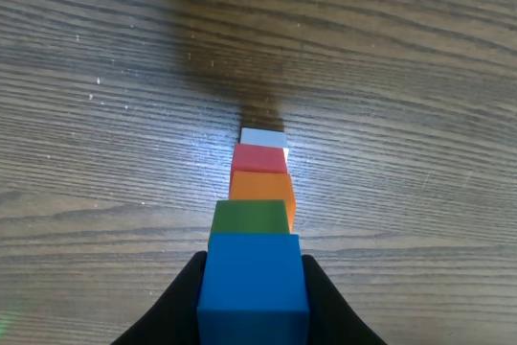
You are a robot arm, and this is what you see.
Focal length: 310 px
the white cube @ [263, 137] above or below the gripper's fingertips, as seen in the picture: above
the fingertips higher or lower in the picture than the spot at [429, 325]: higher
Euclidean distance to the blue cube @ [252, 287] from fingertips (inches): 1.0
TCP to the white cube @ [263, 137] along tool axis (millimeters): 93
